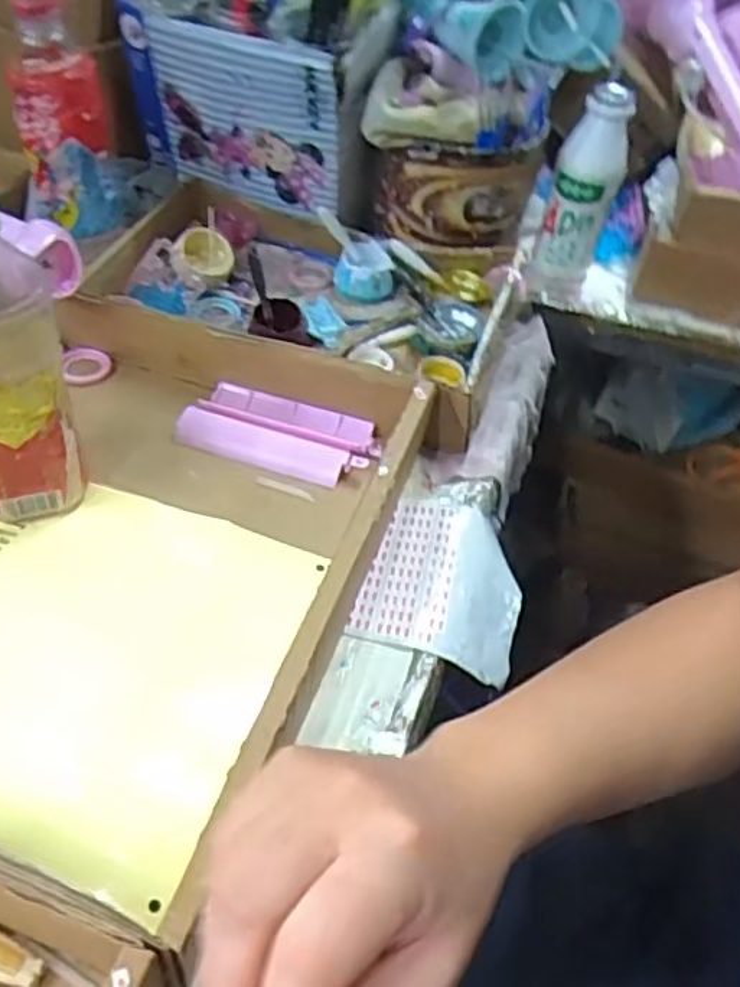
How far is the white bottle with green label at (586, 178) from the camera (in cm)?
64.5
